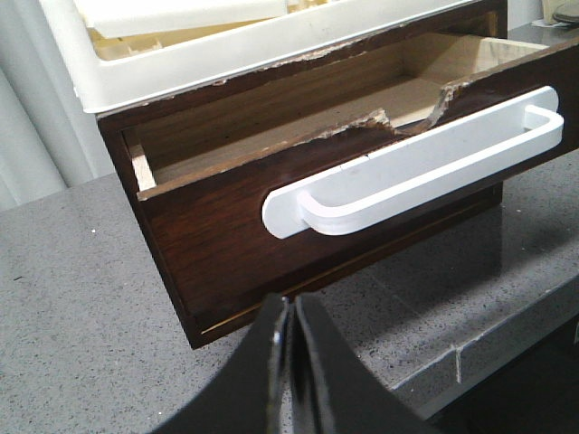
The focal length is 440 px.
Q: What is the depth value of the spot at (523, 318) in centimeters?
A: 34.6
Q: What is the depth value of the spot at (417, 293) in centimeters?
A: 38.0
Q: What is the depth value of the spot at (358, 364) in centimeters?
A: 8.1
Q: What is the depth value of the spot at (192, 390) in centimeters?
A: 34.1
